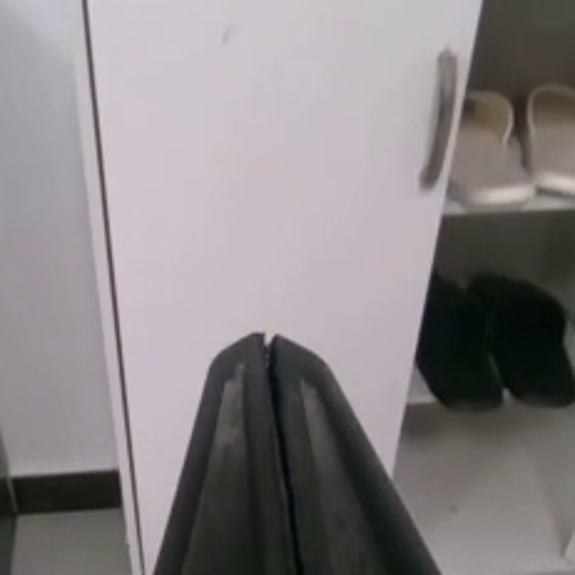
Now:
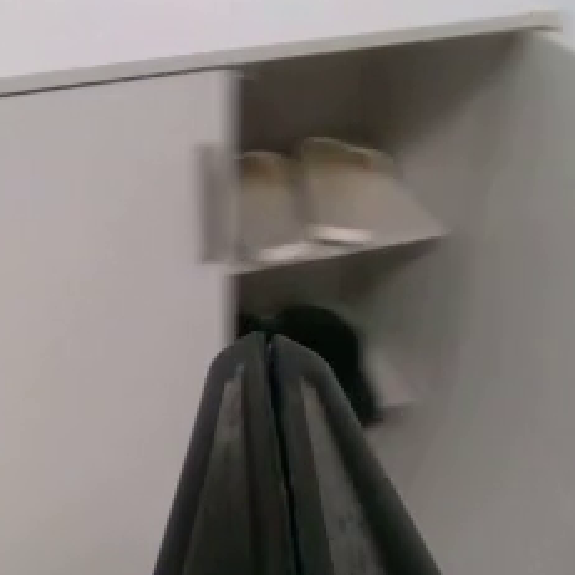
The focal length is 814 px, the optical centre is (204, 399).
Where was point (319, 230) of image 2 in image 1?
[546, 178]
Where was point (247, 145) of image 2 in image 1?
[473, 84]
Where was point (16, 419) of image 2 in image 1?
[200, 332]
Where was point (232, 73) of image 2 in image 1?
out of view
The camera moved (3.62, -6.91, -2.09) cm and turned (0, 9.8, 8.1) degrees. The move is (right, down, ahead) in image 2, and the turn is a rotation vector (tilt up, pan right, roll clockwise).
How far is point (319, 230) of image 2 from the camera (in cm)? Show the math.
Match in image 1: (546, 178)
Lens distortion: small
Corrected for the turn = (546, 178) rotated by (0, -9.8, -8.1) degrees = (360, 155)
Disparity in y = 155 - 230 = -75 px
Pixels from centre = 155 - 399 = -244 px
Depth = (focal length * move down - pixels from centre * move ahead) / disparity = (814 * (-6.91) - (-244) * (-2.09)) / (-75) = (-5624.74 - 509.96) / (-75) = -6134.7 / (-75) = 81.8 cm
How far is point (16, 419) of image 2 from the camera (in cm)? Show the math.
Match in image 1: (200, 332)
Lens distortion: small
Corrected for the turn = (200, 332) rotated by (0, -9.8, -8.1) degrees = (50, 342)
Disparity in y = 342 - 419 = -77 px
Pixels from centre = 342 - 399 = -57 px
Depth = (focal length * move down - pixels from centre * move ahead) / disparity = (814 * (-6.91) - (-57) * (-2.09)) / (-77) = (-5624.74 - 119.13) / (-77) = -5743.87 / (-77) = 74.6 cm
